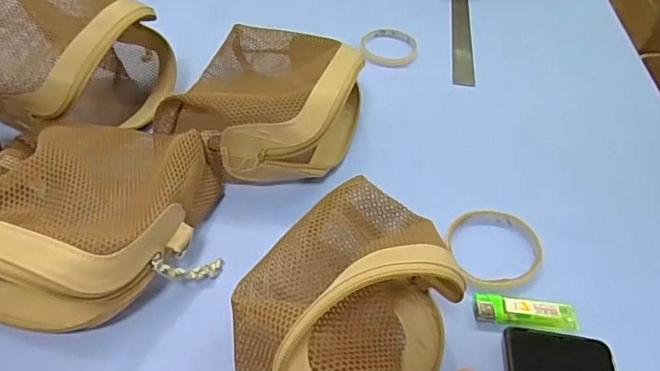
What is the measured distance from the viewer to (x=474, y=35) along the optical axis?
735mm

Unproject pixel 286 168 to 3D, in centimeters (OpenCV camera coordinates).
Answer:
(-4.0, -1.7, 46.9)

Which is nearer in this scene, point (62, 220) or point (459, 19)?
point (62, 220)

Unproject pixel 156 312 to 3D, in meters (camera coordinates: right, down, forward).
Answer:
(-0.131, 0.094, 0.395)

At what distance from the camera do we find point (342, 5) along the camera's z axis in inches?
31.17

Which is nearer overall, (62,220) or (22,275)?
(22,275)

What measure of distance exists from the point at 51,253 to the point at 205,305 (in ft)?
0.386

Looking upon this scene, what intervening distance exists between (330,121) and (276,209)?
101 millimetres

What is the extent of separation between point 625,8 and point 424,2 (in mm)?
851

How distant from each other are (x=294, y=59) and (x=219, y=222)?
0.755ft

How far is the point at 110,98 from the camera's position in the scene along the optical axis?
56.1cm

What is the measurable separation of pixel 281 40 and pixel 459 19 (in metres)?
0.334

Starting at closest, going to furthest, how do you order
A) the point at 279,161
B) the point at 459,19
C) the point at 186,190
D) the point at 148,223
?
the point at 148,223, the point at 186,190, the point at 279,161, the point at 459,19

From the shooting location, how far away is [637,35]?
1.262m

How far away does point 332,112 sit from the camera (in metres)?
0.450

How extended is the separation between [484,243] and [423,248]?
0.158 metres

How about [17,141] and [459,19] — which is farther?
[459,19]

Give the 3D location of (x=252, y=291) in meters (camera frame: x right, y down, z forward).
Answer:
(-0.054, 0.073, 0.361)

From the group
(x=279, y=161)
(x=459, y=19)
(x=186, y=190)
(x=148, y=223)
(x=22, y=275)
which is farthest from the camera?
(x=459, y=19)

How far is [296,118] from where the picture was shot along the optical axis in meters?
0.444

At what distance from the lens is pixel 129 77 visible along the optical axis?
593mm

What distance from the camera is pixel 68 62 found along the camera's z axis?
456 mm

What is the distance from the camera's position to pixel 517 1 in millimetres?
835
